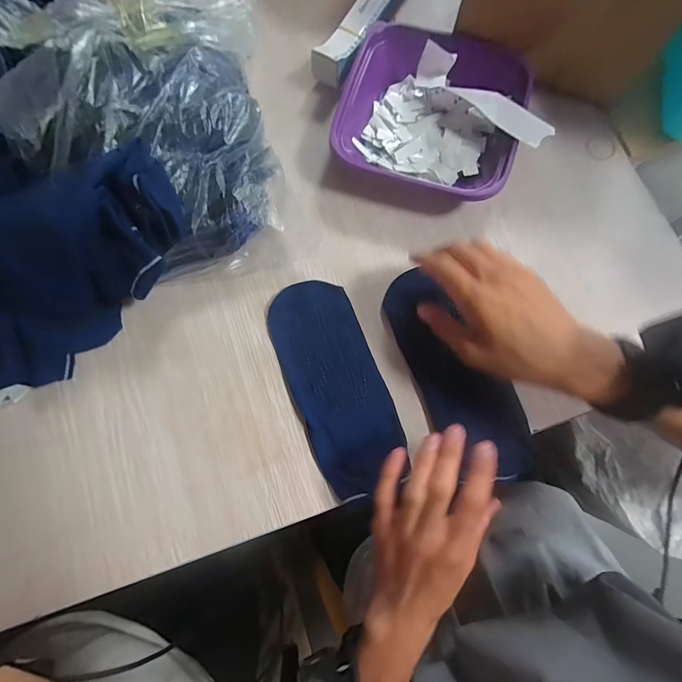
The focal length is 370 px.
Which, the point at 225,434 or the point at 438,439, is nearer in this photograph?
the point at 438,439

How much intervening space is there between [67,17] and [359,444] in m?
0.486

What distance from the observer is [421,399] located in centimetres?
35.7

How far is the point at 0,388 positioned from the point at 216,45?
1.287ft

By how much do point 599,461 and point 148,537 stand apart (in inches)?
23.45

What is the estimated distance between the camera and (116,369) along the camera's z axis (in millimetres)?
369

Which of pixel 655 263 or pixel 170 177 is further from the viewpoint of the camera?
pixel 655 263

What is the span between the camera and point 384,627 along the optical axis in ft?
0.954

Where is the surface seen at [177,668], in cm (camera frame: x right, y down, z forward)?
(-19.8, 39.7, 43.7)

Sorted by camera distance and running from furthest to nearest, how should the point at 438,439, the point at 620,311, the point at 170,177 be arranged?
the point at 620,311
the point at 170,177
the point at 438,439

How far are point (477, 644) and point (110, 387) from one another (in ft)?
1.371

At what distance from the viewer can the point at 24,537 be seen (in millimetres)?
336

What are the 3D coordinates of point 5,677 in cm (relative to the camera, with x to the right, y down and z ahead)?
(-24.5, 24.6, 26.3)

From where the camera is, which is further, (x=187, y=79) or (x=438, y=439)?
(x=187, y=79)

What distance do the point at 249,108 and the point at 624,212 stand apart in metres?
0.401

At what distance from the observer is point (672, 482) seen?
49.5 centimetres

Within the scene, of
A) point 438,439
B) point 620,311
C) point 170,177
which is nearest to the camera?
point 438,439

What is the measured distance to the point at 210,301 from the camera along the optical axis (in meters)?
0.385

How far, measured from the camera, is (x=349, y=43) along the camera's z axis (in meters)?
0.420

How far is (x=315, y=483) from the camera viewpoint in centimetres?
34.0

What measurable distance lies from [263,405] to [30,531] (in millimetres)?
240

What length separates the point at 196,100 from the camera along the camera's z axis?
0.345m

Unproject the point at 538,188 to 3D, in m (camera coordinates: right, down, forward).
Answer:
(0.217, -0.166, 0.414)
